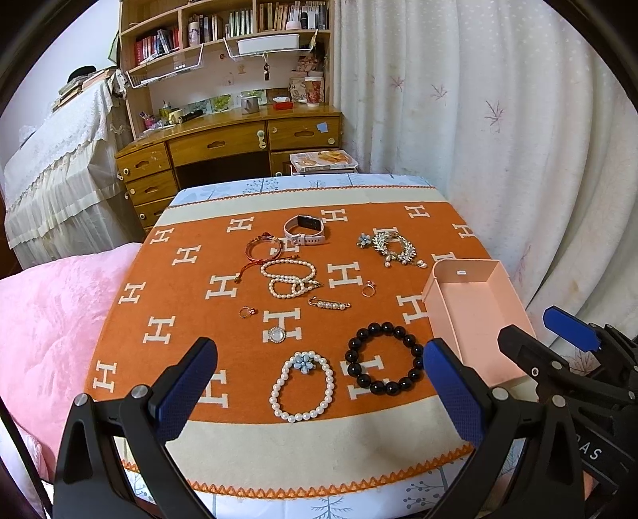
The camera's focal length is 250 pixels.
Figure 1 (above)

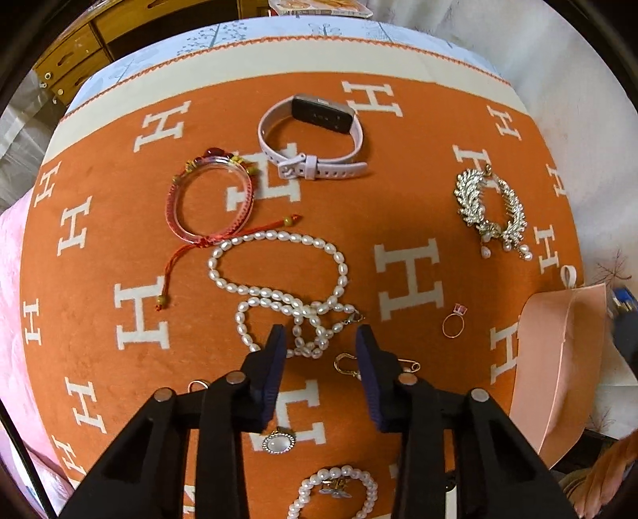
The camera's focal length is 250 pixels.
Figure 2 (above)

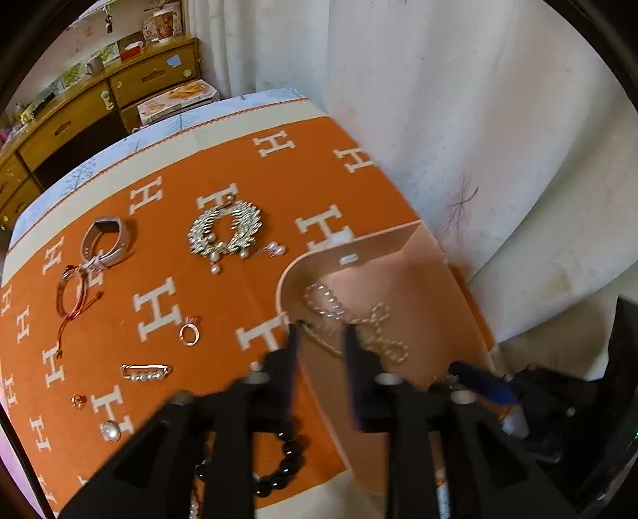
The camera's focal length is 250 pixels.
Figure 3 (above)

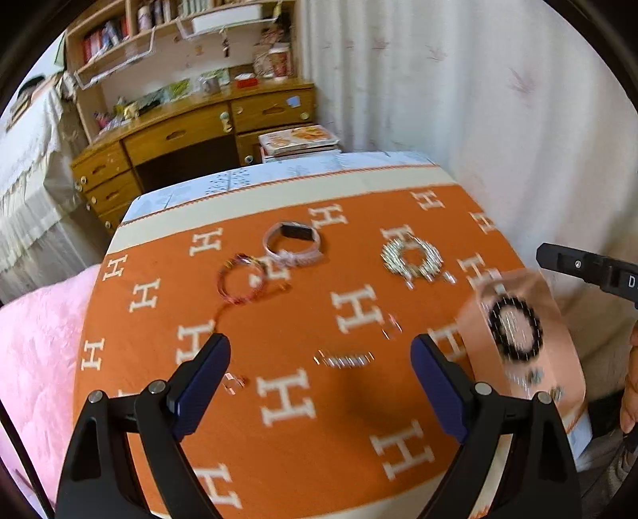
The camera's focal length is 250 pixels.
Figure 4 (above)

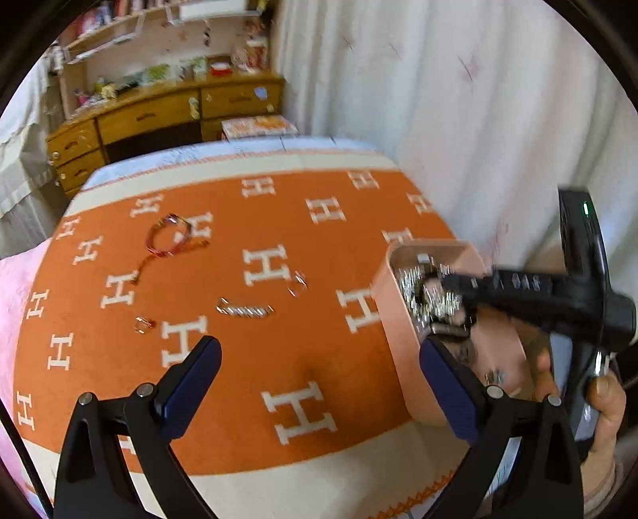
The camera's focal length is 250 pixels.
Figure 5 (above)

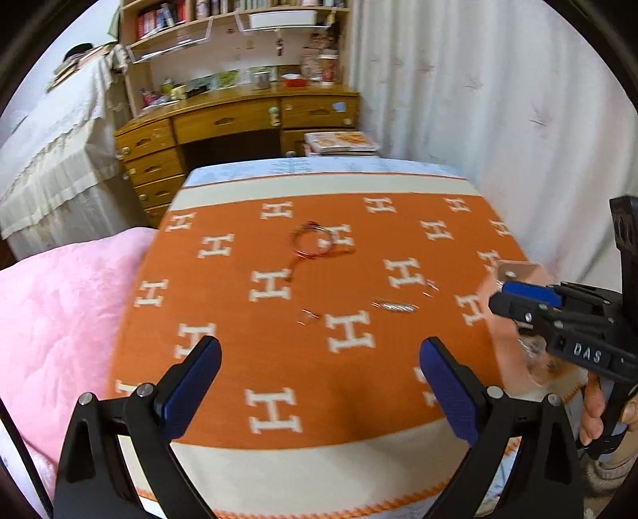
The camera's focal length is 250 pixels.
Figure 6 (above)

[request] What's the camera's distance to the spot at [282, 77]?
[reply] about 111.3 cm
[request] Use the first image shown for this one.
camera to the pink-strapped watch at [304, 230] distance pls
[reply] about 41.5 cm
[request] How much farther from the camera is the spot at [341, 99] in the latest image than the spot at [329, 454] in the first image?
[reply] 69.1 cm
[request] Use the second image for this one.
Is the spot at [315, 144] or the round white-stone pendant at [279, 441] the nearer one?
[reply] the round white-stone pendant at [279, 441]
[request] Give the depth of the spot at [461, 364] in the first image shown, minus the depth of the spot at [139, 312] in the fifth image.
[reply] -11.5 cm
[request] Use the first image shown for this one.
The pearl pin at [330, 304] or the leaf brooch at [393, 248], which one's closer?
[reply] the pearl pin
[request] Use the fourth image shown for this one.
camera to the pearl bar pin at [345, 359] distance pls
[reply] about 21.6 cm
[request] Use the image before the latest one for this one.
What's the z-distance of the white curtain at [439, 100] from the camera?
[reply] about 28.4 cm
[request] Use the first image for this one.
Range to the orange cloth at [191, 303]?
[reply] about 30.9 cm
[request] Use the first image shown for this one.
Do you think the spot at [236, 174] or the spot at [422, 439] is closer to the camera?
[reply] the spot at [422, 439]
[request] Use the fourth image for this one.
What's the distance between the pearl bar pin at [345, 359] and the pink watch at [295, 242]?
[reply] about 15.9 cm
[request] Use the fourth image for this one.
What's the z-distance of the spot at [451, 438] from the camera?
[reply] about 15.9 cm
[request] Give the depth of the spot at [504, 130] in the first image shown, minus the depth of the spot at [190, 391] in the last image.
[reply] 19.1 cm
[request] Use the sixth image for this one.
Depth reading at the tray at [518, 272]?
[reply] about 27.8 cm
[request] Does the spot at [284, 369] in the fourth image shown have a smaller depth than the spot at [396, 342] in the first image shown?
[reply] yes
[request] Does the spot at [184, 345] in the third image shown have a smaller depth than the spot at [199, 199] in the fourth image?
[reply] yes
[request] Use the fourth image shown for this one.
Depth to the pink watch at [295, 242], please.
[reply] about 30.8 cm
